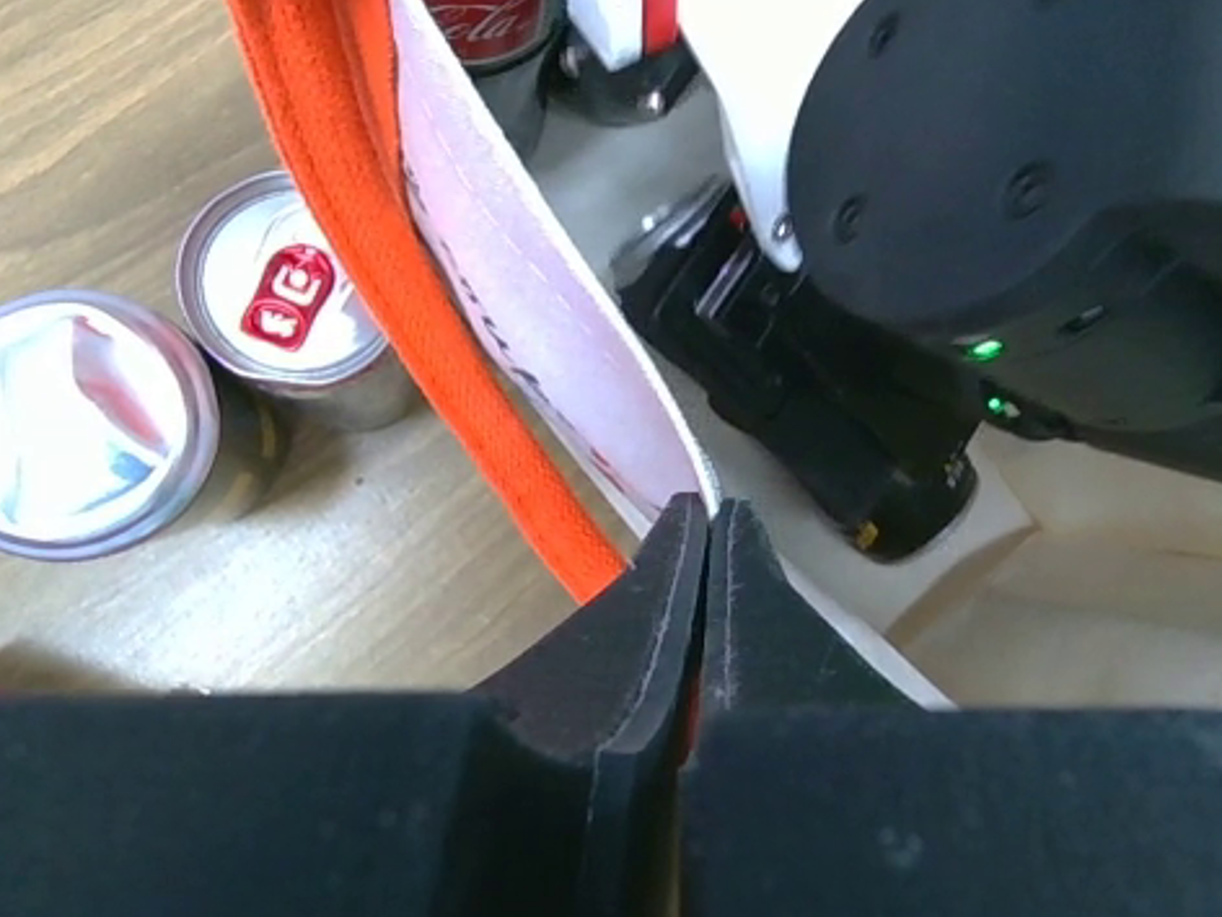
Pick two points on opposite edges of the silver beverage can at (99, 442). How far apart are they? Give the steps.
True span ≈ 5.4 cm
Edge pixels: (54, 294), (131, 544)
Span in the image = √((131 - 54)² + (544 - 294)²) = 262 px
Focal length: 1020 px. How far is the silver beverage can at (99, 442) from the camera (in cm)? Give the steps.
Depth = focal length · true span / span in the image = 1020 · 5.4 / 262 = 21.0 cm
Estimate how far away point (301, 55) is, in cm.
14.8
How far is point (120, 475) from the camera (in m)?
0.207
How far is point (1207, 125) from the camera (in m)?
0.101
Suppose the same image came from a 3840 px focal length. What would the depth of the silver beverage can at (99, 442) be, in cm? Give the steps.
Depth = focal length · true span / span in the image = 3840 · 5.4 / 262 = 79.1 cm
